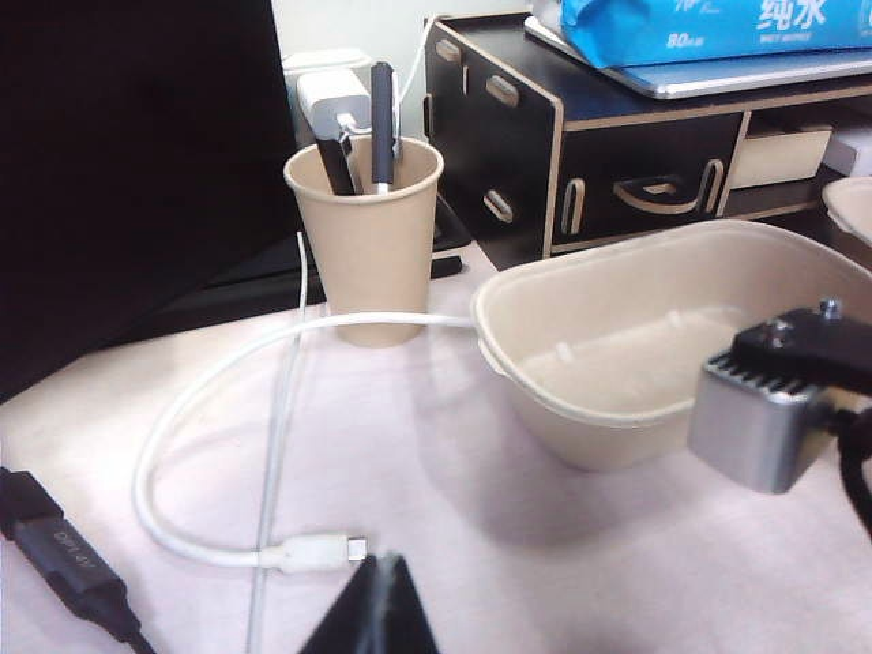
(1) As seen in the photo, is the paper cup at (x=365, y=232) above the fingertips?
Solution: yep
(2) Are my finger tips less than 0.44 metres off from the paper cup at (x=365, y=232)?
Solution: yep
